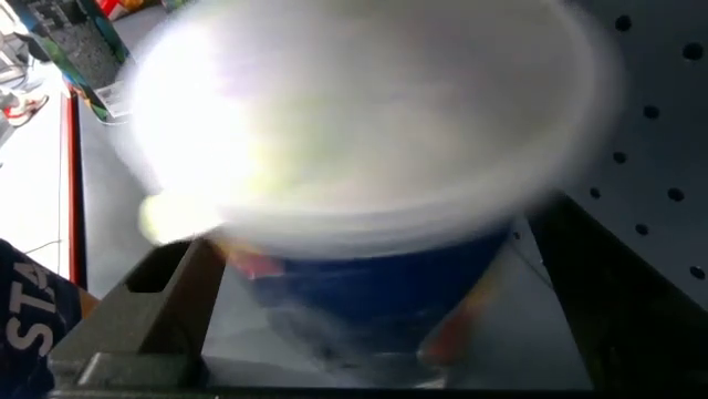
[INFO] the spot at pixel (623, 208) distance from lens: 17.2 centimetres.
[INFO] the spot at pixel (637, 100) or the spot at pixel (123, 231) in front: The spot at pixel (637, 100).
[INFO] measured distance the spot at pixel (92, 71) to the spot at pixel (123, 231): 16.9 centimetres.
